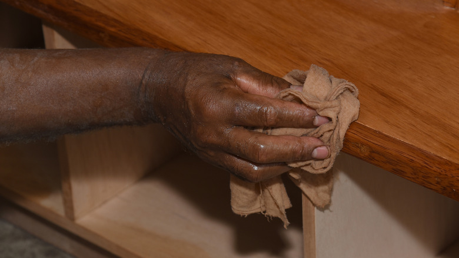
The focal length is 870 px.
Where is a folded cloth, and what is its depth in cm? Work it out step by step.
Pixel: (309, 171)
Edge pixels: (265, 214), (342, 79)
Size in the image = √((342 - 265)² + (214 - 79)²) = 155 px
Actual size ≈ 14.5 cm
Distance from the camera = focal length × actual size / size in the image = 870 × 14.5 / 155 = 81.4 cm
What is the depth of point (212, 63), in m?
0.845
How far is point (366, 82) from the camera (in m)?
0.855
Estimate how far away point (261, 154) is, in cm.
79.6
